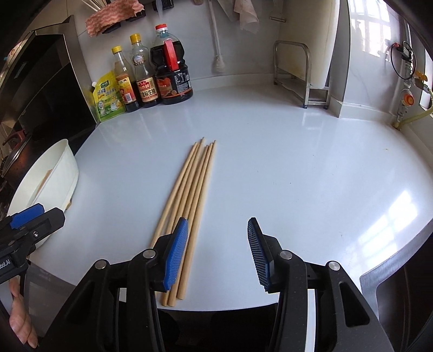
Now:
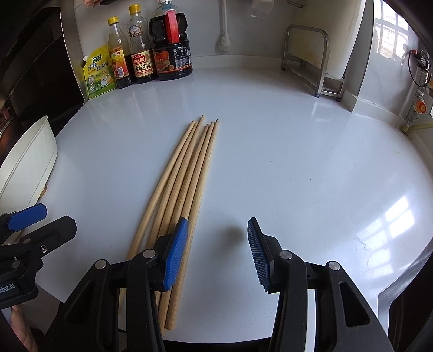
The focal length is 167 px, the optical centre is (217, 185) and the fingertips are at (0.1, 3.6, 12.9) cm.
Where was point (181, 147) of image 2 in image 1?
[187, 165]
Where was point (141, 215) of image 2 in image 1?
[156, 225]
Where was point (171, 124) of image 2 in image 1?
[177, 144]
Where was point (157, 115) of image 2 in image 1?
[164, 137]
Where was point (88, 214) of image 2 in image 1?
[111, 222]
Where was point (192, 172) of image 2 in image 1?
[195, 186]
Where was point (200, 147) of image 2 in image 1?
[202, 164]
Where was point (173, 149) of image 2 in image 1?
[181, 167]
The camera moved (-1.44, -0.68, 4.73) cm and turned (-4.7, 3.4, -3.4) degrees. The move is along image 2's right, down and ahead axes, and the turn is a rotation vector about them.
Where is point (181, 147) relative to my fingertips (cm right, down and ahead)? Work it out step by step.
In image 1: (187, 165)
Lens distortion: small
Corrected for the turn = (187, 165) rotated by (4.7, -3.4, 3.4) degrees = (178, 148)
Shift in x = 178 − 181 = -3 px, too small to triangulate
Depth by eye ≈ 18.9 cm
Right of the camera = (x − centre x) × depth / focal length = (181 − 217) × 18.9 / 167 = -4.1 cm
Down from the camera = (y − centre y) × depth / focal length = (147 − 185) × 18.9 / 167 = -4.3 cm
From the fingertips = (right, down, depth) − fingertips = (-4.1, -4.3, 18.9) − (0.1, 3.6, 12.9) = (-4.2, -7.9, 6.0) cm
Would closing now pinch that exact spot? no
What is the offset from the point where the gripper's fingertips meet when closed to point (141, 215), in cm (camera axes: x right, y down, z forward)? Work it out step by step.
In image 1: (156, 225)
Lens distortion: small
Corrected for the turn = (156, 225) rotated by (4.7, -3.4, 3.4) degrees = (144, 208)
Shift in y = 208 − 215 = -7 px, too small to triangulate
Depth by eye ≈ 14.2 cm
Right of the camera ≈ -7.0 cm
Down from the camera ≈ 2.8 cm
From the fingertips = (right, down, depth) − fingertips = (-7.0, 2.8, 14.2) − (0.1, 3.6, 12.9) = (-7.1, -0.8, 1.3) cm
Would closing now pinch that exact spot? no
